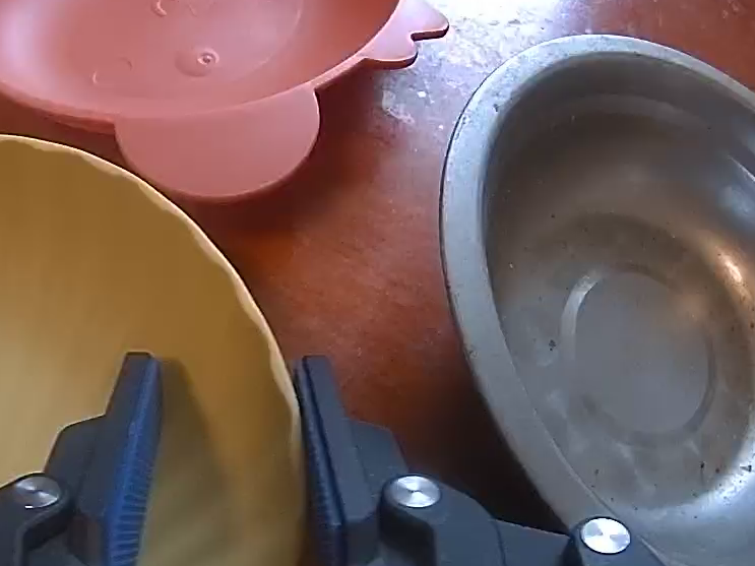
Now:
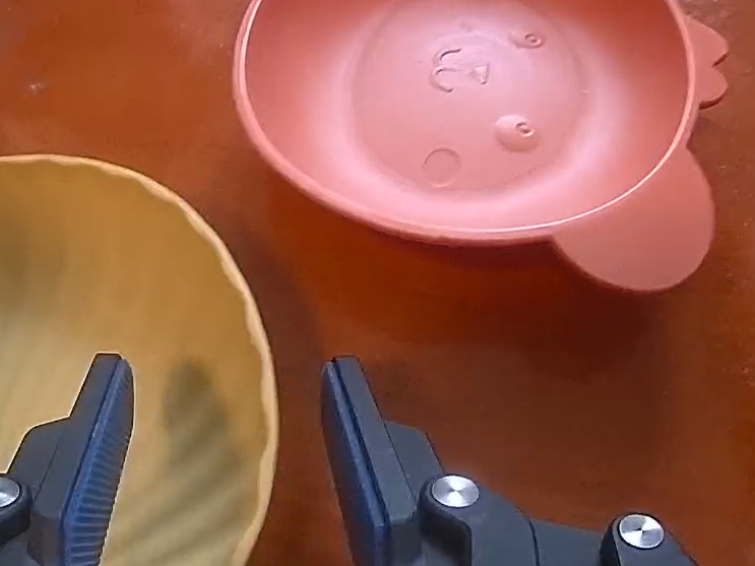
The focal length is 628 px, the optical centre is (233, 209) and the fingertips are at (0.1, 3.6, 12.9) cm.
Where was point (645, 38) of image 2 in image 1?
[367, 4]
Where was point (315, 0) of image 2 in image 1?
out of view
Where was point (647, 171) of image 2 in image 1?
[261, 98]
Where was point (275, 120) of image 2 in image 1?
out of view
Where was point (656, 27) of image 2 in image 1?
out of view
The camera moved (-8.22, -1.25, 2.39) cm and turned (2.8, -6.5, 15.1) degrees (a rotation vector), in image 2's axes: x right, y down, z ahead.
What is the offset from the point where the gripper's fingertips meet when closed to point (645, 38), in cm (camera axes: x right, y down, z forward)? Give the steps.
In image 1: (367, 4)
Lens distortion: too large to triangulate
Depth by eye ≈ 15.7 cm
Right of the camera ≈ 12.6 cm
Down from the camera ≈ -5.3 cm
From the fingertips = (right, down, depth) - fingertips = (12.6, -5.3, 15.7) - (0.1, 3.6, 12.9) = (12.5, -8.9, 2.8) cm
Between the fingers? no
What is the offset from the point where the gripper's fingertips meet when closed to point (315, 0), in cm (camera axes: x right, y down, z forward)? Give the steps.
In image 1: out of view, so can't triangulate
Depth by eye ≈ 20.0 cm
Right of the camera ≈ 2.7 cm
Down from the camera ≈ -7.0 cm
From the fingertips = (right, down, depth) - fingertips = (2.7, -7.0, 20.0) - (0.1, 3.6, 12.9) = (2.6, -10.6, 7.1) cm
Between the fingers? no
